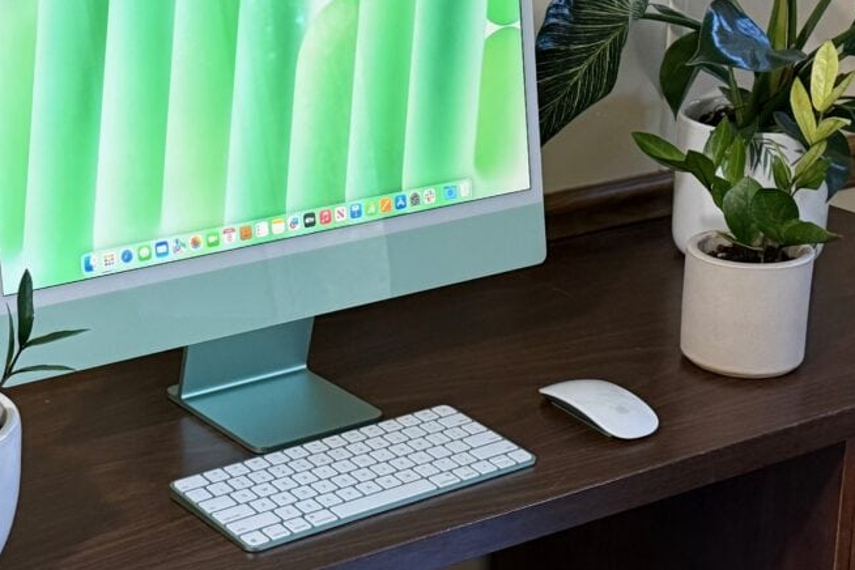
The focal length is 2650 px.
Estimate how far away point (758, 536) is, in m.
2.399
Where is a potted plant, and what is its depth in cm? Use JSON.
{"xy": [791, 28], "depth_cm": 259.2}
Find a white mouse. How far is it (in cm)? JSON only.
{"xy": [603, 407], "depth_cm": 222.4}
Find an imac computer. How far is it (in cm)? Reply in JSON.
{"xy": [245, 105], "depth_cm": 217.6}
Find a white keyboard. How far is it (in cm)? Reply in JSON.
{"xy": [347, 479], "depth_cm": 212.0}
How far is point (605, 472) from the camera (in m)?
2.144
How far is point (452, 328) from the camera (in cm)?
245.8
